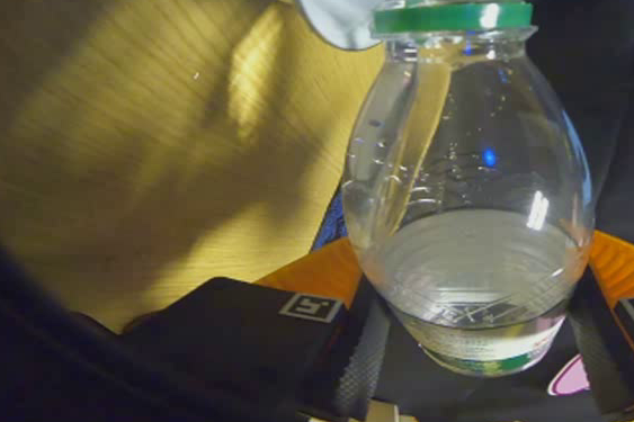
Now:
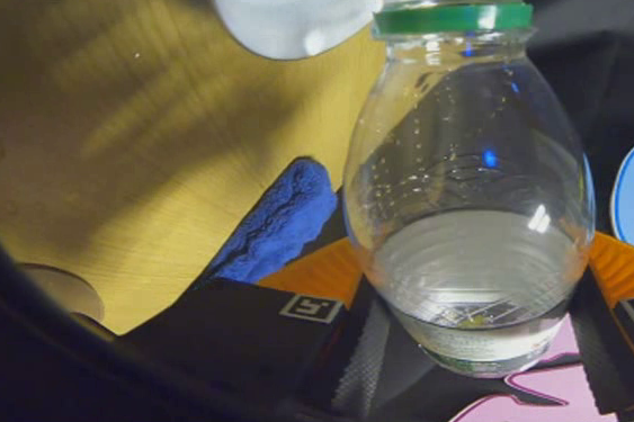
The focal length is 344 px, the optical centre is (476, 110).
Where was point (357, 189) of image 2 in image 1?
moved
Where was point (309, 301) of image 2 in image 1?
on the gripper
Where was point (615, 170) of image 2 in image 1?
out of view
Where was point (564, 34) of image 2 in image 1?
out of view
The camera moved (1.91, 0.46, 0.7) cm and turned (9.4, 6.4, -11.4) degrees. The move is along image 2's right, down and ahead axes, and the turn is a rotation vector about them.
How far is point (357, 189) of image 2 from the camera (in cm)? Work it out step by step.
In image 1: it moved, so can't triangulate
Depth by eye ≈ 8.4 cm
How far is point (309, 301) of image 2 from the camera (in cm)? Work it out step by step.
In image 1: it moves with the camera, so can't triangulate
Depth by eye ≈ 6.9 cm
